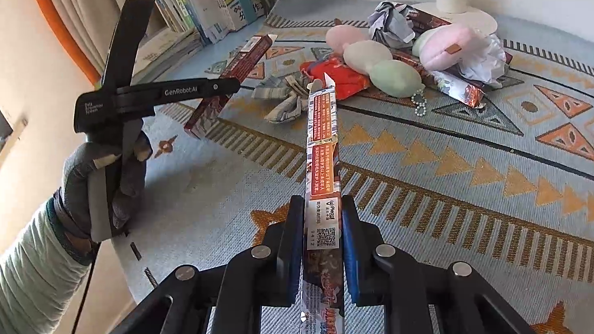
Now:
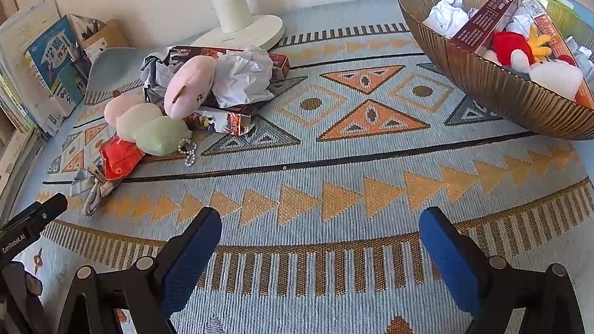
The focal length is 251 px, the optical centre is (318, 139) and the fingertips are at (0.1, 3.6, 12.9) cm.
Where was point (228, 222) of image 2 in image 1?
[460, 179]
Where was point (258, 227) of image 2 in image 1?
[487, 192]
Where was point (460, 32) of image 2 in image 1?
out of view
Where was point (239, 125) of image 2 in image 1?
[475, 99]
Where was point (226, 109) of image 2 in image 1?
[467, 80]
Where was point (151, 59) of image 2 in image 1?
[387, 5]
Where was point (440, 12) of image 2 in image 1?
out of view
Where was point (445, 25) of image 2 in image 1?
out of view
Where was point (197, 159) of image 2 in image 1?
[428, 113]
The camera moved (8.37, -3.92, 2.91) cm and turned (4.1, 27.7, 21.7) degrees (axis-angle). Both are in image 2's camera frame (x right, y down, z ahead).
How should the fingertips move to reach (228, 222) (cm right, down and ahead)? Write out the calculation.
Match in image 1: (460, 179)
Lens distortion: too large to triangulate
Estimated depth ≈ 15.2 cm
Right of the camera ≈ -5.9 cm
Down from the camera ≈ 5.5 cm
Offset = (right, down, depth) − fingertips = (-5.9, 5.5, 15.2) − (0.1, 3.6, 12.9) = (-6.0, 1.9, 2.3) cm
Between the fingers? no
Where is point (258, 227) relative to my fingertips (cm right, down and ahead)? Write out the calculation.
Match in image 1: (487, 192)
Lens distortion: too large to triangulate
Estimated depth ≈ 14.7 cm
Right of the camera ≈ -3.7 cm
Down from the camera ≈ 5.5 cm
Offset = (right, down, depth) − fingertips = (-3.7, 5.5, 14.7) − (0.1, 3.6, 12.9) = (-3.8, 1.9, 1.8) cm
Between the fingers? no
